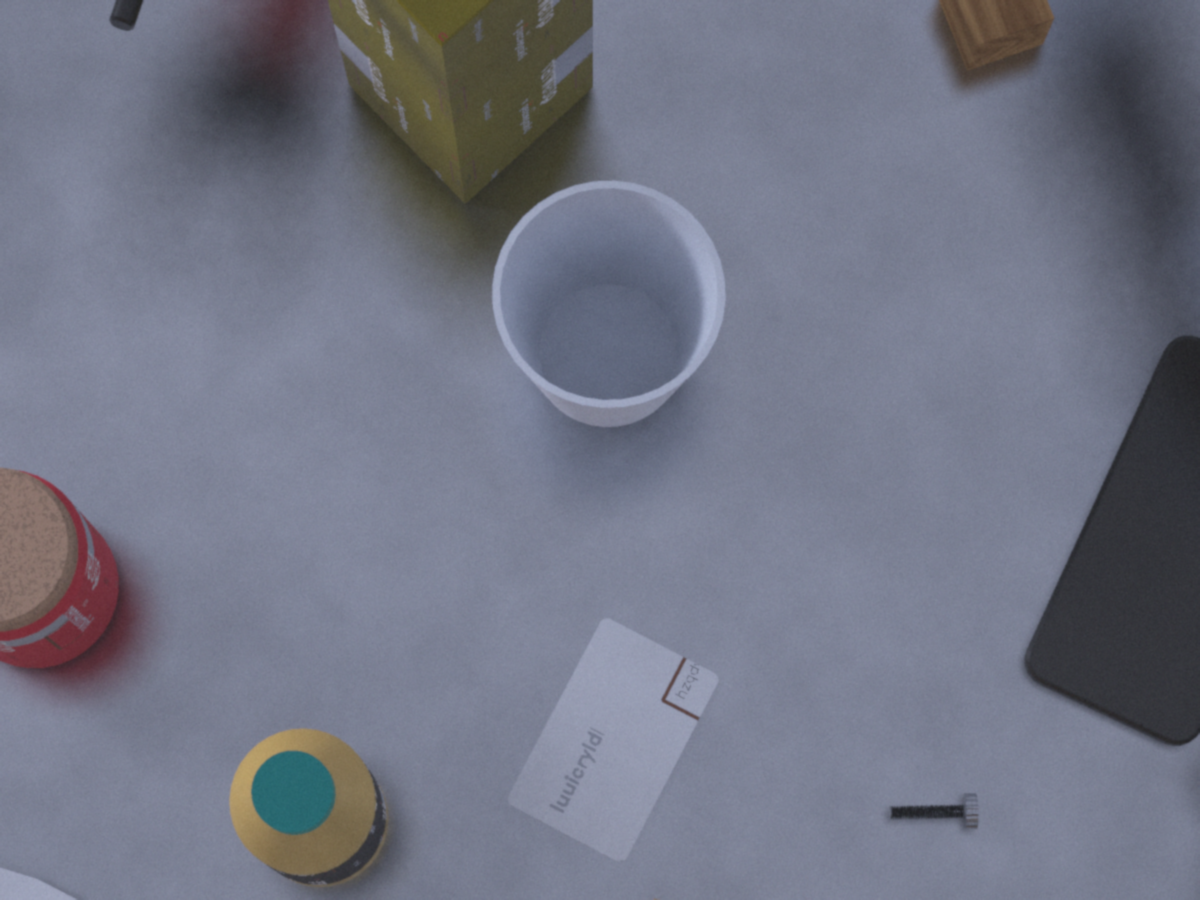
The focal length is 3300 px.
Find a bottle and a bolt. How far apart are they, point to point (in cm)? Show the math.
Bottle: pixel (309, 807), depth: about 120.5 cm
Bolt: pixel (941, 811), depth: about 132.5 cm
Difference across the image: about 24.4 cm
Depth difference = 132.5 - 120.5 = 12.0 cm
Total distance = sqrt(difference across the image^2 + depth difference^2) = sqrt(24.4^2 + 12.0^2) = 27.2 cm
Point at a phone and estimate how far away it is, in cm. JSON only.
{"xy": [1137, 572], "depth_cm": 134.5}
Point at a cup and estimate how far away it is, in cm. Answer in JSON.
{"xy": [608, 299], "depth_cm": 137.1}
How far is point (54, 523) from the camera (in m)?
1.25
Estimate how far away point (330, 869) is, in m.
1.25
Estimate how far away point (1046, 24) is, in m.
1.37
